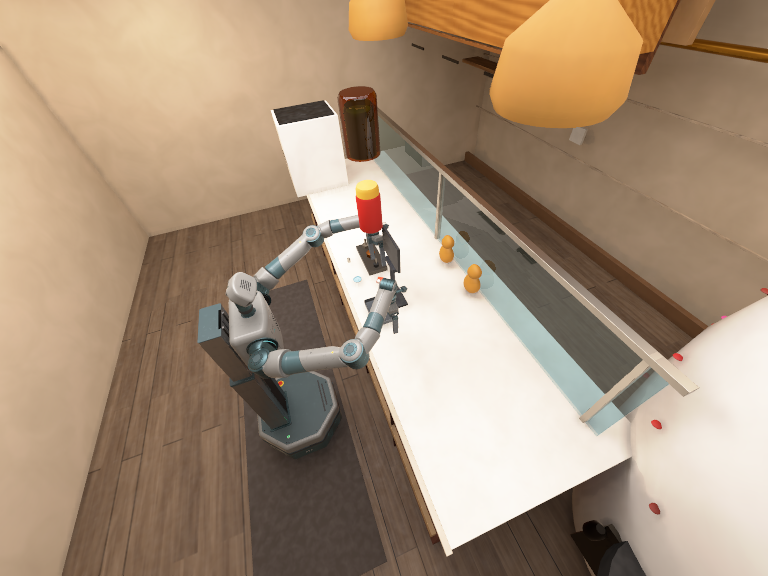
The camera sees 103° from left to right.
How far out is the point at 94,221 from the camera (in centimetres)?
315.2

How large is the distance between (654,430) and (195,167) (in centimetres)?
471.2

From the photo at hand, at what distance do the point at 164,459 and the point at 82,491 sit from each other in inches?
20.64

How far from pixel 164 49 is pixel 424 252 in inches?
130.46

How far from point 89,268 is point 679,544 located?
4271 millimetres

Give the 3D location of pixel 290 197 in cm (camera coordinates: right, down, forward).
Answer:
(-136.2, -131.9, 448.9)

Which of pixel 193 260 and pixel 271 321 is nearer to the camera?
pixel 271 321

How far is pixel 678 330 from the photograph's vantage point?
2708 millimetres

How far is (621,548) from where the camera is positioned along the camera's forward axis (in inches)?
48.82

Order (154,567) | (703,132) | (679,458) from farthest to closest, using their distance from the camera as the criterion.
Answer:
(703,132)
(154,567)
(679,458)

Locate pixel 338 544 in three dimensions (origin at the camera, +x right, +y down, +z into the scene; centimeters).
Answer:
(-27.4, 154.5, 185.6)

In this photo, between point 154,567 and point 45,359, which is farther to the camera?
point 45,359

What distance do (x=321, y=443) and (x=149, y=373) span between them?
179.3 cm

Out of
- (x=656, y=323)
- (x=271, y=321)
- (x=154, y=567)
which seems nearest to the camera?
(x=271, y=321)

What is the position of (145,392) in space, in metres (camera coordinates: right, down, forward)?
(-2.026, 0.888, 2.618)

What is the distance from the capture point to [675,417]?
106.0 centimetres

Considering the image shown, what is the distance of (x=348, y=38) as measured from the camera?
3464mm

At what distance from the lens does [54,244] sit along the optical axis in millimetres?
2560

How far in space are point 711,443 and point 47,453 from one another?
3369mm

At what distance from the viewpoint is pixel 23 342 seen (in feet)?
6.736

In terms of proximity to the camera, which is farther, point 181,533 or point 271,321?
point 181,533

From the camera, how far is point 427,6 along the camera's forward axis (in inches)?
100.25

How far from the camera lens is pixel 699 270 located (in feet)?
8.547
